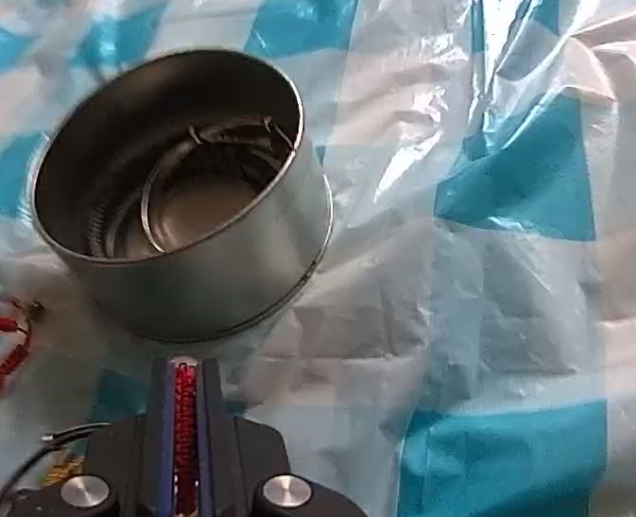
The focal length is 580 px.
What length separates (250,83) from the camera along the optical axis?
202mm

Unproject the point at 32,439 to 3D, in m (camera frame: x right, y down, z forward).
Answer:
(-0.095, 0.064, 0.175)

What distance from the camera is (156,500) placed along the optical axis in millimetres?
80

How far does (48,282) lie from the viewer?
21.0 centimetres

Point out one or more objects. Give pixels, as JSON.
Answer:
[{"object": "red twisted cord", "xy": [182, 415]}]

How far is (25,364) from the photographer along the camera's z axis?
0.193m

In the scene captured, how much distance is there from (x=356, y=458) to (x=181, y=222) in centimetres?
11.3

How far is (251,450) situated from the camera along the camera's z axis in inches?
3.79

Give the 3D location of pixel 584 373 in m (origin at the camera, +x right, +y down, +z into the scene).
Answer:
(0.075, 0.032, 0.148)

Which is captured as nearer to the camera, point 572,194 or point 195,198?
point 572,194

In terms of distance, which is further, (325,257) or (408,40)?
(408,40)

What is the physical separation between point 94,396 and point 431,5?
0.227 m

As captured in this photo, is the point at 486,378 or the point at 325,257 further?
the point at 325,257

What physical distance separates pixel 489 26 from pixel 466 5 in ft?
0.070

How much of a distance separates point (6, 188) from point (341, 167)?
15.4 centimetres

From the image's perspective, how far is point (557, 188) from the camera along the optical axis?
0.592 ft

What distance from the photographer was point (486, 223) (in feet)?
0.572

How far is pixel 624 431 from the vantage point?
0.127 metres
